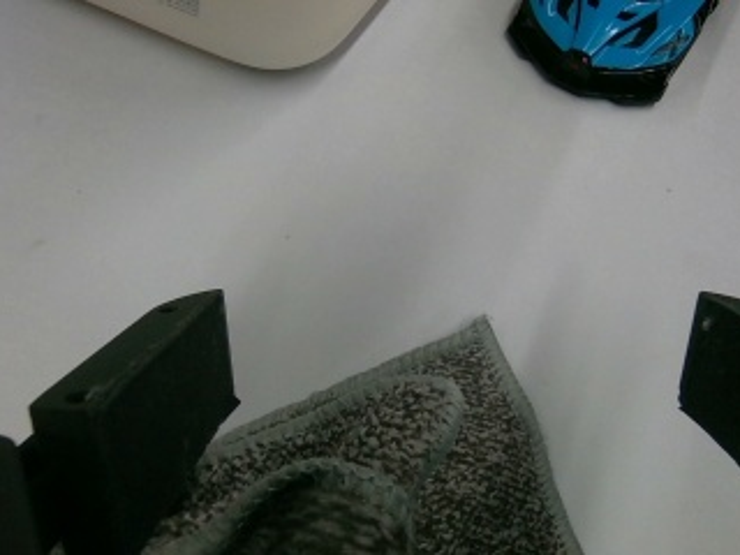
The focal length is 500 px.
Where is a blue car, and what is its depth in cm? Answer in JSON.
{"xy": [607, 47], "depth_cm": 18.6}
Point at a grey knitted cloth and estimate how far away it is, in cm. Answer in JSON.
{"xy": [396, 465], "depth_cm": 9.7}
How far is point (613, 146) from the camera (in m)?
0.19
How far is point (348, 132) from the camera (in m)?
0.19
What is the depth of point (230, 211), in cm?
17.3
